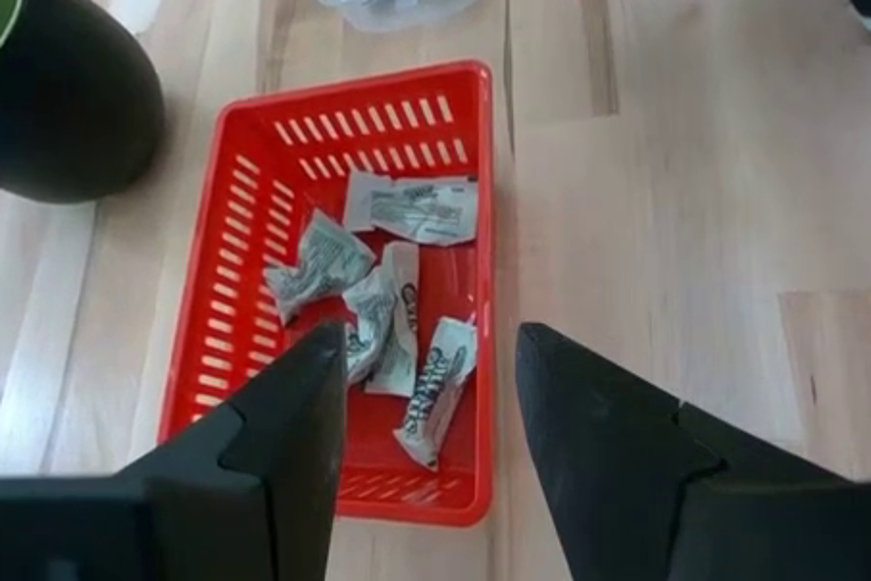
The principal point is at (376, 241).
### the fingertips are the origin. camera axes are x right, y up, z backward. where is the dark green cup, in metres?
(-0.155, 0.089, -0.148)

